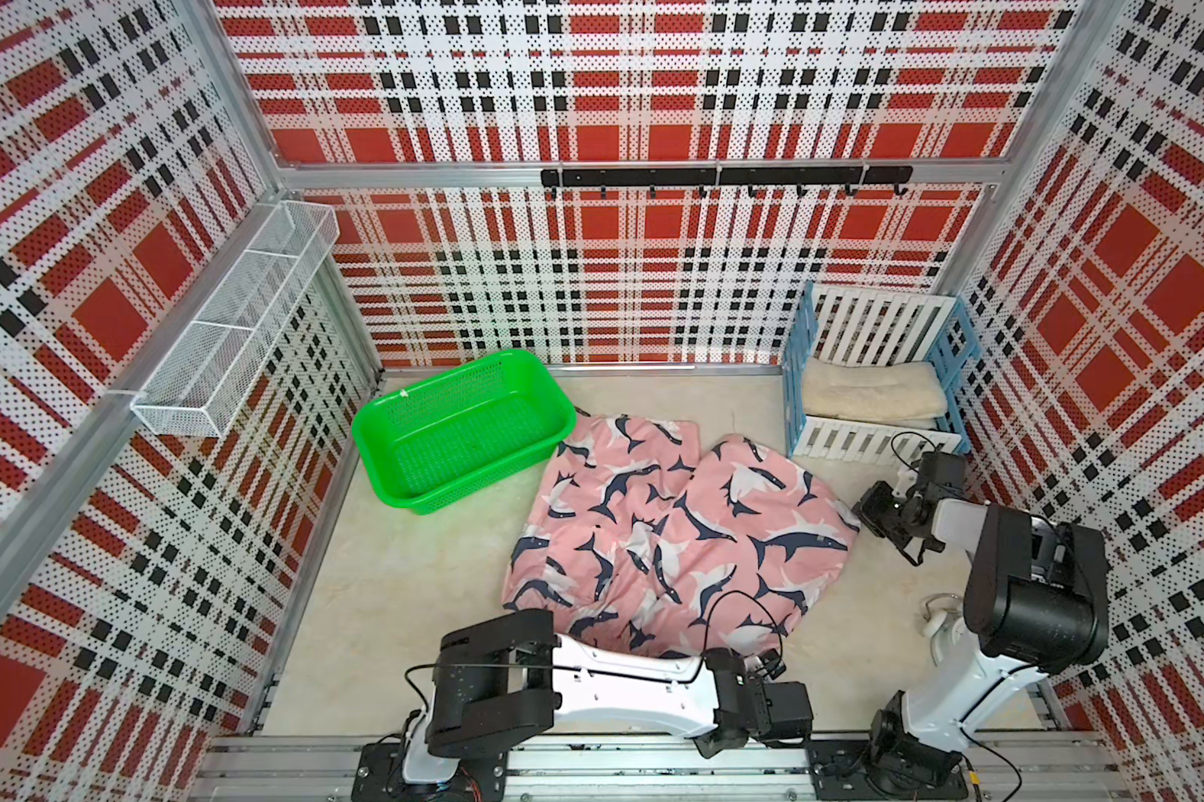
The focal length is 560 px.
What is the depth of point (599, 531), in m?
0.978
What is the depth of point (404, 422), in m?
1.101
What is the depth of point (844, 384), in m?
1.152
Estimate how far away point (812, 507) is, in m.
0.996
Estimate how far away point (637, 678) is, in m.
0.488
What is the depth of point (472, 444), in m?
1.101
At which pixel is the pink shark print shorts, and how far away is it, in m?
(629, 531), 0.967 m
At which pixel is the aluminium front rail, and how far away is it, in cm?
(545, 774), 75.9 cm
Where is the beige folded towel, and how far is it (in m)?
(831, 388), 1.142 m
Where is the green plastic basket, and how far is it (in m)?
(440, 442), 1.110 m
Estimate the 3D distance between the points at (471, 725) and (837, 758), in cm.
56.0
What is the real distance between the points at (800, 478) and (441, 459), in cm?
68.3
